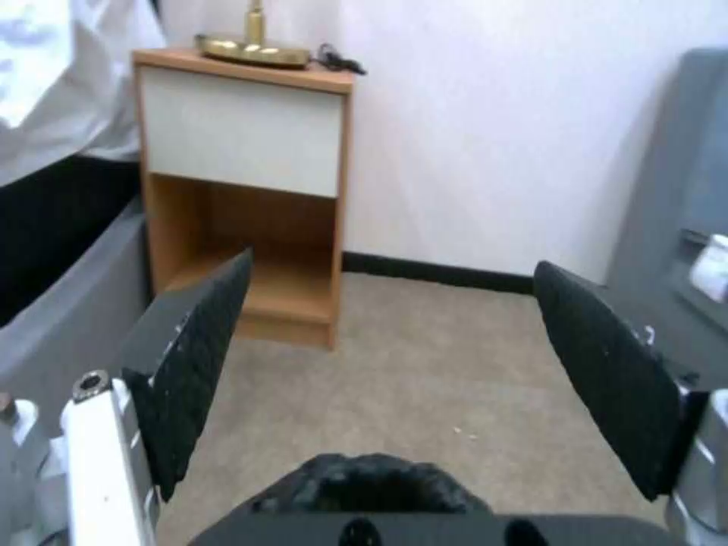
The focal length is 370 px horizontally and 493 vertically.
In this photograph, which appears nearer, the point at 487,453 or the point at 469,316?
the point at 487,453

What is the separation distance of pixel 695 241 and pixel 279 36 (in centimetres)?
106.7

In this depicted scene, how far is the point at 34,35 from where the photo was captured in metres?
0.384

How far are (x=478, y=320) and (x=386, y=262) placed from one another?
11.58 inches

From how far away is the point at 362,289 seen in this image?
1.019m

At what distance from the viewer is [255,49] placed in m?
0.683

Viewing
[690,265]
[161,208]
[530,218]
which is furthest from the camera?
[530,218]

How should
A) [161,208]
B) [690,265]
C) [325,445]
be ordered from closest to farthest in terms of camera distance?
[325,445], [161,208], [690,265]

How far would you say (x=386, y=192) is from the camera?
3.486ft

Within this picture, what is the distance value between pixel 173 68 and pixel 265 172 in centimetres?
20.6

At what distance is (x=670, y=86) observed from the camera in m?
0.944

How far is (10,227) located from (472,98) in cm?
94.6

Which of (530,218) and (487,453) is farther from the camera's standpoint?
(530,218)

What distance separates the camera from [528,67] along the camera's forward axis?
37.20 inches

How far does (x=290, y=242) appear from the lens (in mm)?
1038

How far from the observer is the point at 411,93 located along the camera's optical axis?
0.976 m

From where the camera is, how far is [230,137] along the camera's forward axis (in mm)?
688

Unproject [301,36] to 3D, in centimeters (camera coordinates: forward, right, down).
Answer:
(93.9, -16.2, -45.3)

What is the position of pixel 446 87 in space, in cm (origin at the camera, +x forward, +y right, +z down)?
(96.8, 21.4, -36.6)

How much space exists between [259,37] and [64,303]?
0.517 meters

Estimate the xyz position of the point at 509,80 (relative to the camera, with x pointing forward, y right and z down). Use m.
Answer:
(0.956, 0.377, -0.377)

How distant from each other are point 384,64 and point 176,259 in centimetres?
62.1

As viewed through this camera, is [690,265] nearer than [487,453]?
No
